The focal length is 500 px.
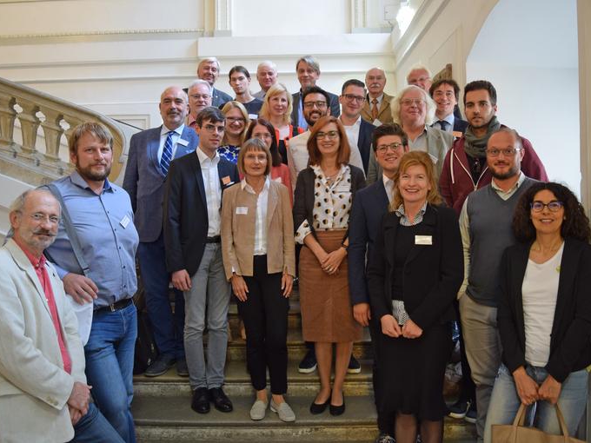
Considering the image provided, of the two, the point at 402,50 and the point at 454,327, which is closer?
the point at 454,327

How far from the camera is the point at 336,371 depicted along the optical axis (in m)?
2.78

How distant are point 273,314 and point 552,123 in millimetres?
3105

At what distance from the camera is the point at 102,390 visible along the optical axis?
221cm

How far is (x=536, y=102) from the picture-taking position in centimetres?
428

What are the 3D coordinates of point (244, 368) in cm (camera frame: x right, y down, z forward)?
(-33, 95, 324)

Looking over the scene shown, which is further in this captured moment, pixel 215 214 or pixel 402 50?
pixel 402 50

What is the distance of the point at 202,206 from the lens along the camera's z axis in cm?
286

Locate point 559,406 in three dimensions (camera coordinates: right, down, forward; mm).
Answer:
(1086, 760, 2057)

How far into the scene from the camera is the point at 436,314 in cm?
224

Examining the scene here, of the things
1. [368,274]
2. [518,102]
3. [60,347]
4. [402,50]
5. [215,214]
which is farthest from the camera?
[402,50]

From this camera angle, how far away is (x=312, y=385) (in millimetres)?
3060

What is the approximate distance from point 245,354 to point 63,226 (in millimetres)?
1650

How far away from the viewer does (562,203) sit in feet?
6.93

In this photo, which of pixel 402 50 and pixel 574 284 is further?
pixel 402 50

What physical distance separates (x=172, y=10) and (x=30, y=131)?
3.93m

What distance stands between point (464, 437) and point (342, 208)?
4.67 ft

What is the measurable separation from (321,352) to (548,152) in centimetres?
285

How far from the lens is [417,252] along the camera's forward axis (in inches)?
89.3

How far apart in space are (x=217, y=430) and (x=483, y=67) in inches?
142

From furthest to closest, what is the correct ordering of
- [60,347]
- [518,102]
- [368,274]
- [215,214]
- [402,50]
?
1. [402,50]
2. [518,102]
3. [215,214]
4. [368,274]
5. [60,347]

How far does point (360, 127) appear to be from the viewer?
348 centimetres

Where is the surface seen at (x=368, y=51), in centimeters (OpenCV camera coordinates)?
(106, -245, 723)
